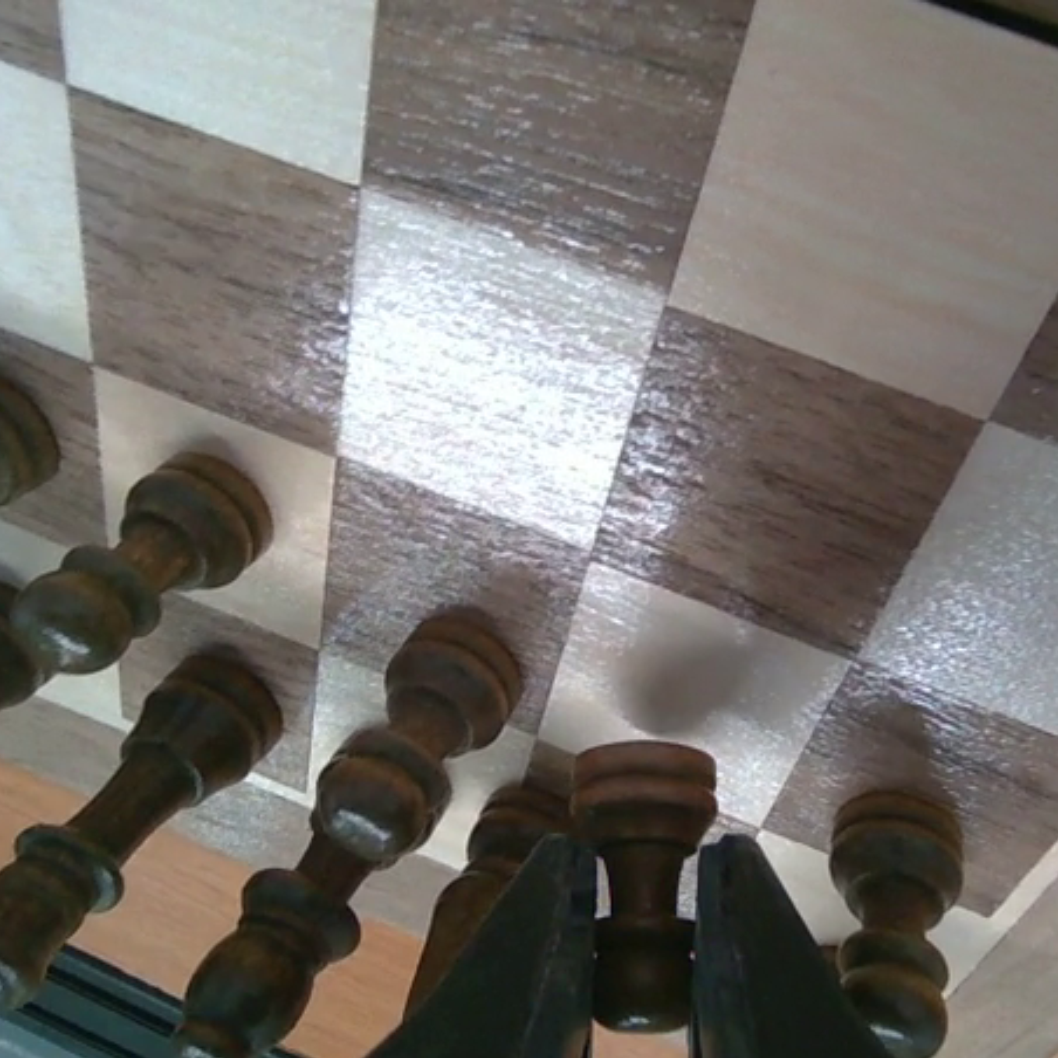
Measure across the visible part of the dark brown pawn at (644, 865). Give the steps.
Actual span ≈ 2.7 cm
Endpoints: (644, 740), (644, 1031)
Span in pixels = 1031 - 740 = 291 px
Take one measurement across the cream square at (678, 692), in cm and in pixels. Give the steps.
Actual span ≈ 3.0 cm
Endpoints: (565, 648), (803, 741)
Span in pixels = √((803 - 565)² + (741 - 648)²) = 256 px
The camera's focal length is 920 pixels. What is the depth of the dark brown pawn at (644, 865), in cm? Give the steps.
Distance = focal length × actual span / span in pixels = 920 × 2.7 / 291 = 8.5 cm
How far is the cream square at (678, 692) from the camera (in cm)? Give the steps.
Distance = focal length × actual span / span in pixels = 920 × 3.0 / 256 = 10.8 cm
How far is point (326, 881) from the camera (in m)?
0.107
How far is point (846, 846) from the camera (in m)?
0.105
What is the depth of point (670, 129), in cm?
7.6
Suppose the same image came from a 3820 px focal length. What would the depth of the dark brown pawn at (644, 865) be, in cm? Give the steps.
Distance = focal length × actual span / span in pixels = 3820 × 2.7 / 291 = 35.4 cm
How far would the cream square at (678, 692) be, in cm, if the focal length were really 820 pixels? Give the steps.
Distance = focal length × actual span / span in pixels = 820 × 3.0 / 256 = 9.6 cm
